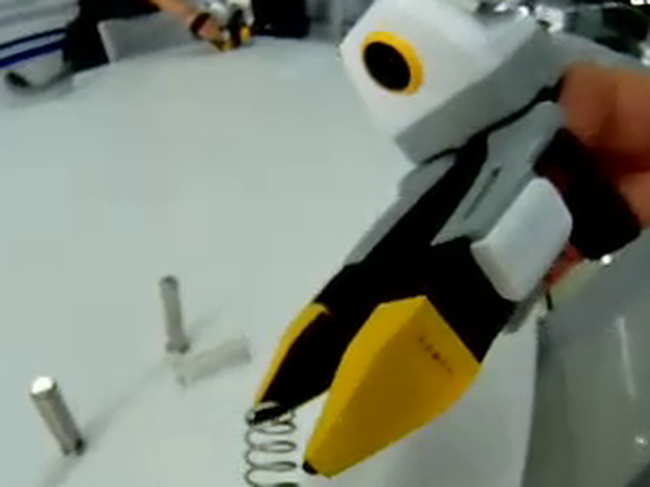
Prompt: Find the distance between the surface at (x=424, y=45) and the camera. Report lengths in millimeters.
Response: 145 mm

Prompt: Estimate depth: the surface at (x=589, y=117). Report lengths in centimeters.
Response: 14.9 cm

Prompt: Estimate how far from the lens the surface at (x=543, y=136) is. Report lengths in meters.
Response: 0.129 m

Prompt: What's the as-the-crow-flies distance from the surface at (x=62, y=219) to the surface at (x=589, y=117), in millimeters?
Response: 462 mm

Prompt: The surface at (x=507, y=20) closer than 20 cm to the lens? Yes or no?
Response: yes

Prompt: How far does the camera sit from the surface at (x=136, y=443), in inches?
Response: 8.7 in

